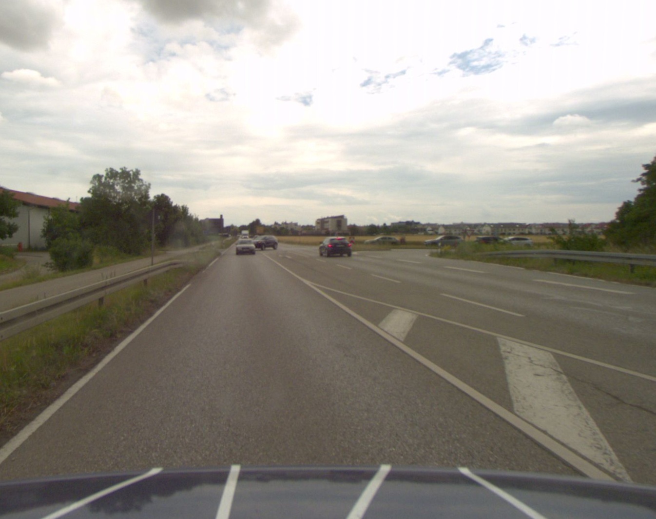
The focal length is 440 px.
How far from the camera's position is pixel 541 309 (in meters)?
10.3

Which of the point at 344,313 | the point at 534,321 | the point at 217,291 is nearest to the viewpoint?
the point at 534,321

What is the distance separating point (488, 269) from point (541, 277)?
299 centimetres

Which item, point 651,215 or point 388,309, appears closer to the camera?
point 388,309

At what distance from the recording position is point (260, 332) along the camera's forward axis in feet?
25.3

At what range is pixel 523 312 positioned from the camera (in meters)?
9.98

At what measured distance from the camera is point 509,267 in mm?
21282

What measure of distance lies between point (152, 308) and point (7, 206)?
44466mm

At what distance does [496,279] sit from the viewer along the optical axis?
16.2 metres

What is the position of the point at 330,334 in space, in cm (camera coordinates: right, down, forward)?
(-6, 125, 764)

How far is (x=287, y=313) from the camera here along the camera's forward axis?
9.49 meters

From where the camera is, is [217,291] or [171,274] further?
[171,274]

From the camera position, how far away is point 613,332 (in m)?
8.18

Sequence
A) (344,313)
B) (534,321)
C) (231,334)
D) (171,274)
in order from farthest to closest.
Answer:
(171,274), (344,313), (534,321), (231,334)

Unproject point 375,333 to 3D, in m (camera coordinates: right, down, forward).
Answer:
(0.67, 1.22, 7.81)

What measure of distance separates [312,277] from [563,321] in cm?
959

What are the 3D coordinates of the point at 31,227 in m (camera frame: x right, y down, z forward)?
(-38.67, -4.11, 50.96)

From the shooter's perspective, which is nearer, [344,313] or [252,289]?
[344,313]

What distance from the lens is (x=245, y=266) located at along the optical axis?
78.3 ft

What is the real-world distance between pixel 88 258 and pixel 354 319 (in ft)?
68.0

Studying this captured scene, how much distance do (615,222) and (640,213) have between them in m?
1.49

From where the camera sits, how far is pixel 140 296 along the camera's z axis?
10.4 metres

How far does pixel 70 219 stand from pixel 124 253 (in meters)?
24.5
